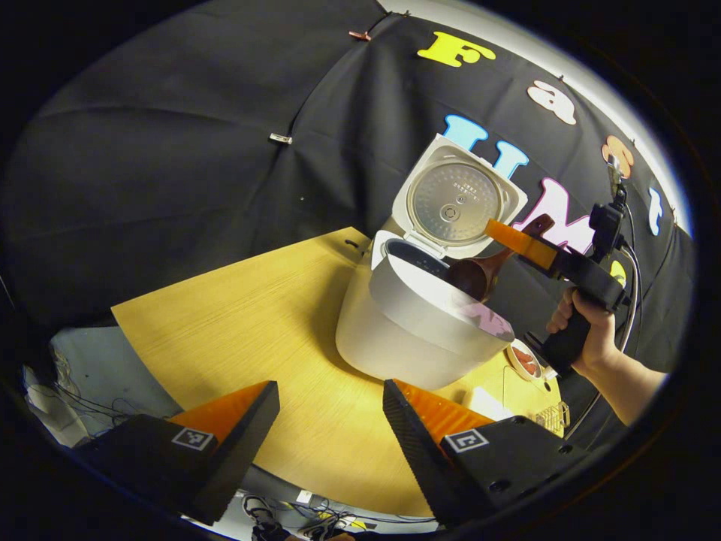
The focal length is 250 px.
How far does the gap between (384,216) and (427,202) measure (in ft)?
1.408

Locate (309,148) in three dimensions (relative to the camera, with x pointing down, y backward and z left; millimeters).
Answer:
(-539, -804, 182)

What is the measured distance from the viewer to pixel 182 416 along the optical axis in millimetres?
70

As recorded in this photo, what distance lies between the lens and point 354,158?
82.5cm

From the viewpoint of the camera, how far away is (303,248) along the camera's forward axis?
0.566 metres

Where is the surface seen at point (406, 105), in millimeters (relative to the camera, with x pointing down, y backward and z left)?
(-696, -687, -202)

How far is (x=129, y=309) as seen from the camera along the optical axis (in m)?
0.194

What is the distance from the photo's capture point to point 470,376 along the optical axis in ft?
1.484

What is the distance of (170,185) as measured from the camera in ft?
1.605

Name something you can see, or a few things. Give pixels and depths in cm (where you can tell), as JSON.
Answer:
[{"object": "chopstick holder", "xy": [556, 415]}, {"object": "bench", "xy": [237, 330], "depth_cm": 27.8}, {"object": "open rice cooker", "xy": [417, 330], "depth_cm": 25.3}]

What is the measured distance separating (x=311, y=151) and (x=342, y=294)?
682 millimetres

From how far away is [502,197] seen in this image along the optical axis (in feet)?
1.373

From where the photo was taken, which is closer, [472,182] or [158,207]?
[472,182]

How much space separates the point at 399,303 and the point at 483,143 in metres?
0.804

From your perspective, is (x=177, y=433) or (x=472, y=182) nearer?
(x=177, y=433)

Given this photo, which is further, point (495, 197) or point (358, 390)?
point (495, 197)

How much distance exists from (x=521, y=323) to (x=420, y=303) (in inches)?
34.81

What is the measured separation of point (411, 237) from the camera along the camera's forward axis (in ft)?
1.694
